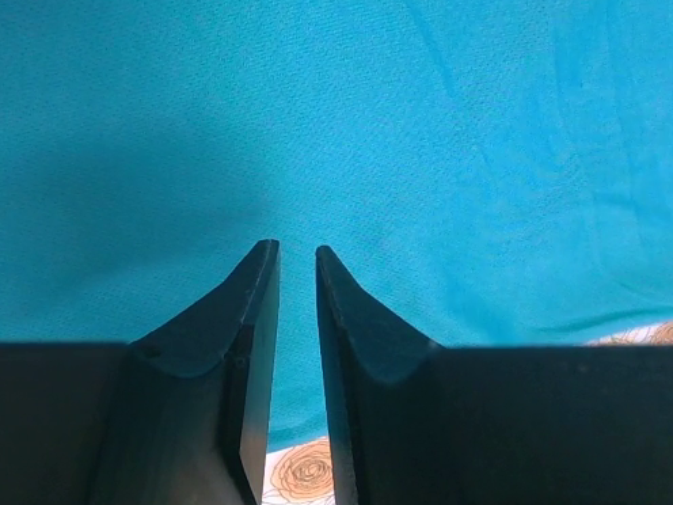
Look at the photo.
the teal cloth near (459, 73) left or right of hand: Right
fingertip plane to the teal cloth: 0.056 m
